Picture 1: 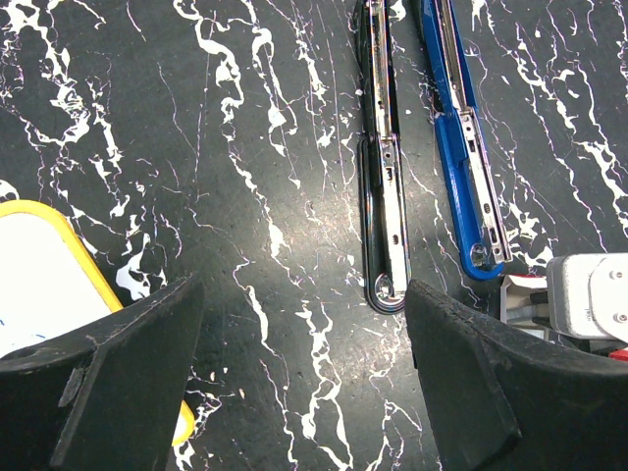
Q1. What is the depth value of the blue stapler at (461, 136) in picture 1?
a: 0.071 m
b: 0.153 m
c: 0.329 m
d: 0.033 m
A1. c

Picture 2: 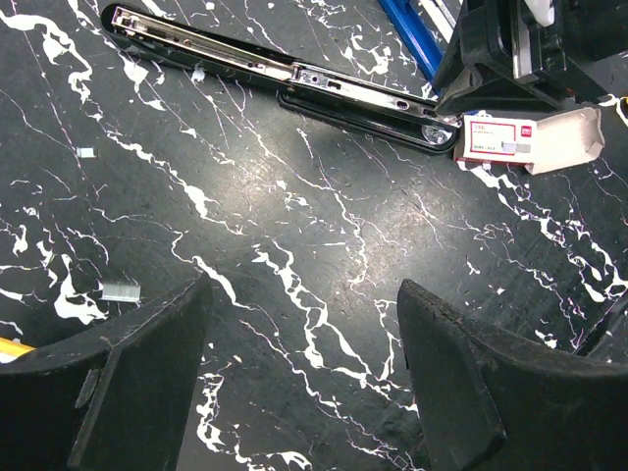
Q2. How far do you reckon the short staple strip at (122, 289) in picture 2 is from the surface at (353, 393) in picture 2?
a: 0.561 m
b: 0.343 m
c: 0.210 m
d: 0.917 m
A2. c

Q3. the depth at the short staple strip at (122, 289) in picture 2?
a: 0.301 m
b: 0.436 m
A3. a

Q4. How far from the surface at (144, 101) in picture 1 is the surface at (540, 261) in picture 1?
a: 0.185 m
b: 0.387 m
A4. b

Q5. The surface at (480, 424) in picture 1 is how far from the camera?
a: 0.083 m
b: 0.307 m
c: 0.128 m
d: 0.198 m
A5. a

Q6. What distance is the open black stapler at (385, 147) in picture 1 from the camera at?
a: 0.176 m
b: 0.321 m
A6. b

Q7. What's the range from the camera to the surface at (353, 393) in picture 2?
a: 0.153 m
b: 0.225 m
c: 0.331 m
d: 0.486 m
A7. c

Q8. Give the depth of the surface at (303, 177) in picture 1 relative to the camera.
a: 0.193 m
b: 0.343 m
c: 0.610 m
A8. b

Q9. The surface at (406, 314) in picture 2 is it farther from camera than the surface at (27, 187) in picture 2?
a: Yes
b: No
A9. b

